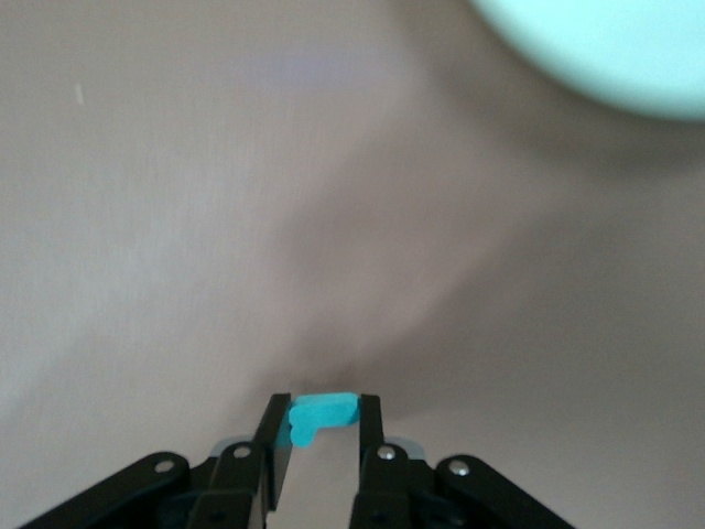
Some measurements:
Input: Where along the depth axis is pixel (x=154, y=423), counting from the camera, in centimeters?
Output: 17.7
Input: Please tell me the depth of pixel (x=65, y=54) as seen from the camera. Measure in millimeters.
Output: 158
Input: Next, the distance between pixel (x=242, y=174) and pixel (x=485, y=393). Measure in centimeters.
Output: 13.2
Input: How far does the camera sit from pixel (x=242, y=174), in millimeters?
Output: 164
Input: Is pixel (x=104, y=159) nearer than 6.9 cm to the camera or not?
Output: no
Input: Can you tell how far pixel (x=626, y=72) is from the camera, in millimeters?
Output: 146
